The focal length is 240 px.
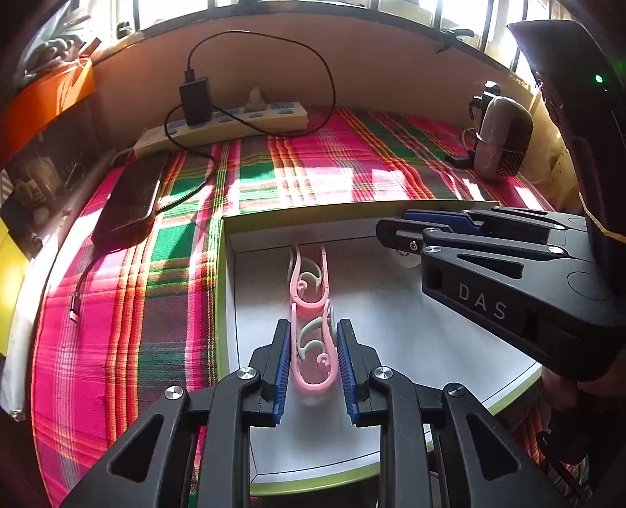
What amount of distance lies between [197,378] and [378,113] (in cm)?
48.9

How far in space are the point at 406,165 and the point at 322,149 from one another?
0.336 feet

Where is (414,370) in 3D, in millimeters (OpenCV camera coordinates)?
(59, 61, 123)

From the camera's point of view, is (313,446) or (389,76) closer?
(313,446)

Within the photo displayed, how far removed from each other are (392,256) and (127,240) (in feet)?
0.73

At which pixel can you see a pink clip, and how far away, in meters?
[313, 375], 0.113 meters

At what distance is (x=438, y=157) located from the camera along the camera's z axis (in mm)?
292

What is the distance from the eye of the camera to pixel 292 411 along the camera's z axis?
0.354 ft

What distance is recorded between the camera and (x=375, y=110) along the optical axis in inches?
15.57

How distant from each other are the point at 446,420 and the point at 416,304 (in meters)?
0.10

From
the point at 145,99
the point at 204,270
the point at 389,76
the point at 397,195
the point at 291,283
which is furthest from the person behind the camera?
the point at 389,76

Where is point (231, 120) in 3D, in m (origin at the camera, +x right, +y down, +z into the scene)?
(-0.109, -0.194, 0.268)

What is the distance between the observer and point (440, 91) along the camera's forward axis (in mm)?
360

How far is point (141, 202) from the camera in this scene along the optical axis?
0.18 m

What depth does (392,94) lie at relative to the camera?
14.62 inches

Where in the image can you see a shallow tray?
(229, 296)

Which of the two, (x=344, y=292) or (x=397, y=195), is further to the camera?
(x=397, y=195)

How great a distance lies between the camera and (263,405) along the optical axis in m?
0.07

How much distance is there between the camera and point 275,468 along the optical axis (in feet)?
0.29
